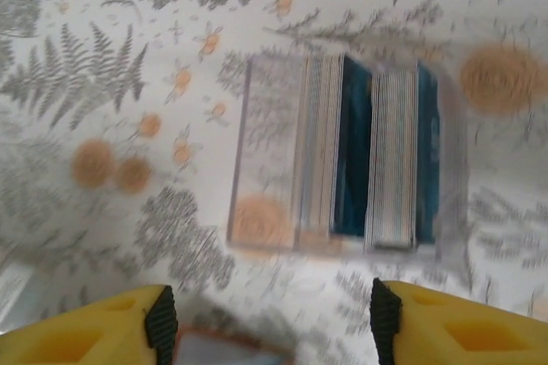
If the end effector should aim straight at the floral-printed table cover near (103,30), what in-plane move is needed? Roughly is fine.

Left 0.14m, up 0.02m

In gripper-forward terms, how far away is the floral-printed table cover near (103,30) from the tips? Roughly is fine.

0.28m

